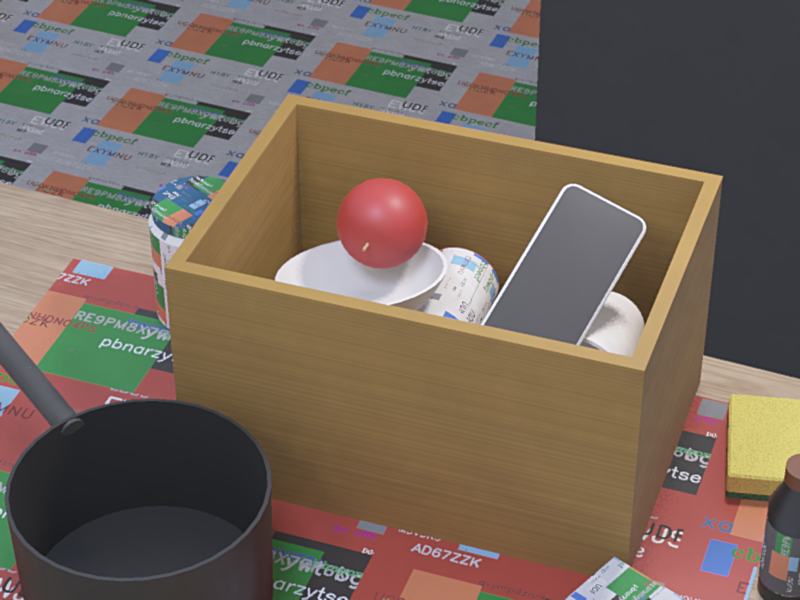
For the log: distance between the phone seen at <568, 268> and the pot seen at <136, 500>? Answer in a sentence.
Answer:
Between the phone seen at <568, 268> and the pot seen at <136, 500>, the distance is 40 centimeters.
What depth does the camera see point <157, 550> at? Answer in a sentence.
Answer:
The depth of point <157, 550> is 171 centimeters.
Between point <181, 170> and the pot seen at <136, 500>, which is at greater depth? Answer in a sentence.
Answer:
Checking point <181, 170> against the pot seen at <136, 500>, the farther from the camera turns out to be point <181, 170>.
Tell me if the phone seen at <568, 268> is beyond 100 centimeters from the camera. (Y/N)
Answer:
Y
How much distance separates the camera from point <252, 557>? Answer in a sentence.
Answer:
From the look of it, point <252, 557> is 159 centimeters from the camera.
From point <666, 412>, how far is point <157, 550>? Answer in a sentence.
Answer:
The direct distance between point <666, 412> and point <157, 550> works out to 42 centimeters.
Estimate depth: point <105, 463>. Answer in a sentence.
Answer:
From where the picture was taken, point <105, 463> is about 171 centimeters away.
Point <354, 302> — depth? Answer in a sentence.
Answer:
The depth of point <354, 302> is 161 centimeters.
